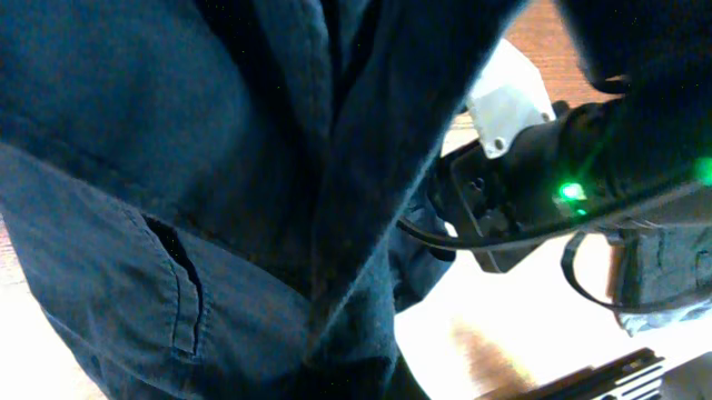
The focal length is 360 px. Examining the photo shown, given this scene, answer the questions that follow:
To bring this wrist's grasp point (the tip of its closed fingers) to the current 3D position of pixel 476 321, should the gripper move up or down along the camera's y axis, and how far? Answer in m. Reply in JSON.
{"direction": "down", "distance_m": 0.087}

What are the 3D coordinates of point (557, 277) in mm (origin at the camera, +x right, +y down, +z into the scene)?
(214, 82, 383)

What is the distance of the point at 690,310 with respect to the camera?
1.501 ft

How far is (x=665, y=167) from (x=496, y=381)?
35.2cm

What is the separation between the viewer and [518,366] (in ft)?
1.319

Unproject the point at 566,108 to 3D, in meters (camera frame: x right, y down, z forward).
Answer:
(0.118, -0.052, 0.203)

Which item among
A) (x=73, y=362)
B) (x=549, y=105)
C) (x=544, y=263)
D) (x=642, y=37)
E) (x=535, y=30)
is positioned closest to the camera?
(x=642, y=37)

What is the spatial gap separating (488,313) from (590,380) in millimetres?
225

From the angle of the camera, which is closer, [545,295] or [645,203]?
[645,203]

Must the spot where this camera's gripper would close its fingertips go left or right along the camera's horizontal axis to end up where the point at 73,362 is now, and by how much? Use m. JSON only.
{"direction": "left", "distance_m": 0.185}

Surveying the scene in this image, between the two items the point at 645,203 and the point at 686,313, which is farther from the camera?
the point at 686,313

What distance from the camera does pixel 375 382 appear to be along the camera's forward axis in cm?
5.8

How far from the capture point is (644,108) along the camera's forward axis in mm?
124

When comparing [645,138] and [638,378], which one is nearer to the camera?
[645,138]

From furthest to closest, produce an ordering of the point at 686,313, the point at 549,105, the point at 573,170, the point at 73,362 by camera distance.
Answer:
1. the point at 686,313
2. the point at 73,362
3. the point at 549,105
4. the point at 573,170

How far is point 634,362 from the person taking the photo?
48.4 centimetres

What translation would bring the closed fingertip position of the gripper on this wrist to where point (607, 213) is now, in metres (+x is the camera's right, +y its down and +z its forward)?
(0.099, -0.028, 0.045)

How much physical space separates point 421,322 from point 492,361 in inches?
4.57

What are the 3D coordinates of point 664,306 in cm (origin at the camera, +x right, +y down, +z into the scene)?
(35.7, 12.3, 41.6)

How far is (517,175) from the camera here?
0.571ft

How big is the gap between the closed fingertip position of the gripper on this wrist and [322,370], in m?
0.034

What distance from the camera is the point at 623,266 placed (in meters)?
0.408

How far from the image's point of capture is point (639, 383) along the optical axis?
47.7 centimetres

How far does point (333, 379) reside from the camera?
60 mm

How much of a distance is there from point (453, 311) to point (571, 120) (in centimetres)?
23.5

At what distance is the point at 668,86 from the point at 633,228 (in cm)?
5.9

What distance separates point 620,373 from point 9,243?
0.637m
